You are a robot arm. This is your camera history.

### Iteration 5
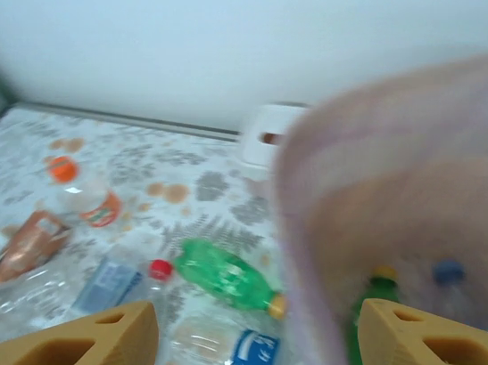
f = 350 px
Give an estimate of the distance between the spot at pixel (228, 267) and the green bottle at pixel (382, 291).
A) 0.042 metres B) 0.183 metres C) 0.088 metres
B)

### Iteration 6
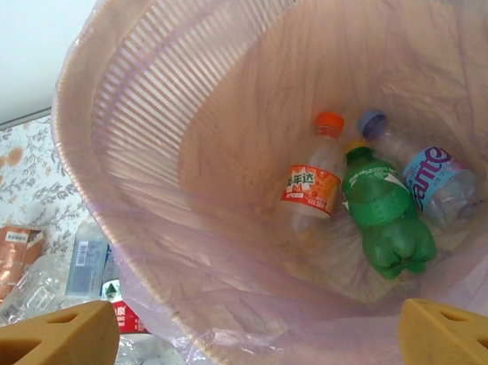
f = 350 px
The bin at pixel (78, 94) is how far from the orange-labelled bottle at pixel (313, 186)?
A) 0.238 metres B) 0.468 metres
A)
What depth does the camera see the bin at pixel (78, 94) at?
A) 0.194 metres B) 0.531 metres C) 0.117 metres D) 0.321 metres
A)
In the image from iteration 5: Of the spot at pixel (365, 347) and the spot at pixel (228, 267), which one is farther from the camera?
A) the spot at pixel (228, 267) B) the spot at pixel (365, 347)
A)
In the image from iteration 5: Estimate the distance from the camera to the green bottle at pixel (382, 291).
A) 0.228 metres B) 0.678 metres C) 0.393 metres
C)
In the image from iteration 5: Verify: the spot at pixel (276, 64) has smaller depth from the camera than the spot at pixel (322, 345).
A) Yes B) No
B)
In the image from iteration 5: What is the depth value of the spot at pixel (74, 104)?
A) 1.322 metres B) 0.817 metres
B)
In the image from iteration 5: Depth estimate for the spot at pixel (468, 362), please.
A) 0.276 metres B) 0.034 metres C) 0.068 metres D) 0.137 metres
C)
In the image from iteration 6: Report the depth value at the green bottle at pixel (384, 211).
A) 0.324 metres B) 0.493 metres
A)
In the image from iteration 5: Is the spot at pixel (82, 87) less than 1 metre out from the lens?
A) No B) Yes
B)
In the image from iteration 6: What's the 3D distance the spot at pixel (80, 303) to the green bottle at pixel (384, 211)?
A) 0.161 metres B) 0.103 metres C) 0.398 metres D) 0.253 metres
C)
